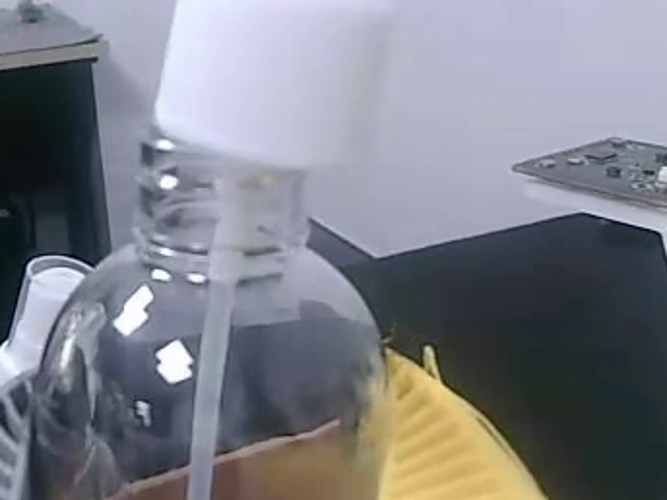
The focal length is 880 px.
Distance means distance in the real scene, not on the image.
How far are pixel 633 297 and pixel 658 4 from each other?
501mm

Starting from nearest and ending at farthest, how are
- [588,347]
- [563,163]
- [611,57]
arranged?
[563,163] < [588,347] < [611,57]

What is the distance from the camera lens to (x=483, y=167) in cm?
120.8

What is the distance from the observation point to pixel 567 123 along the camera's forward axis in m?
1.074

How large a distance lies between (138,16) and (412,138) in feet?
2.370

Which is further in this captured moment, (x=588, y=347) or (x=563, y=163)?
(x=588, y=347)

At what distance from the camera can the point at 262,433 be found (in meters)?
0.097

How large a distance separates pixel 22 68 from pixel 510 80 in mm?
934

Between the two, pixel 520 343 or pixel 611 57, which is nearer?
pixel 520 343

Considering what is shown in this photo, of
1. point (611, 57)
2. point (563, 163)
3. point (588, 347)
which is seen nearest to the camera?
point (563, 163)

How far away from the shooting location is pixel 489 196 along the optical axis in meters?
1.210

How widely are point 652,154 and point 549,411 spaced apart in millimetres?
224

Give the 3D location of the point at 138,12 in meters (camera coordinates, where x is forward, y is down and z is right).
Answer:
(1.729, -0.481, -0.390)

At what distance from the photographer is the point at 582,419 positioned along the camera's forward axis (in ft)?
1.423

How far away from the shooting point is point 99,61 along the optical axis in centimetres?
177.7

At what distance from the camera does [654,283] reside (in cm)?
57.0

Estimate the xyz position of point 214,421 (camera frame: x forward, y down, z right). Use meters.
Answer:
(0.095, 0.019, -0.013)

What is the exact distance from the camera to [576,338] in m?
0.505

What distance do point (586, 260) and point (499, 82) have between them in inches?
23.14

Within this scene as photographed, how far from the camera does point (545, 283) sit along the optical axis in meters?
0.570

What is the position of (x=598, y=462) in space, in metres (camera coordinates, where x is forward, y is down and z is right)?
(0.402, 0.090, 0.111)
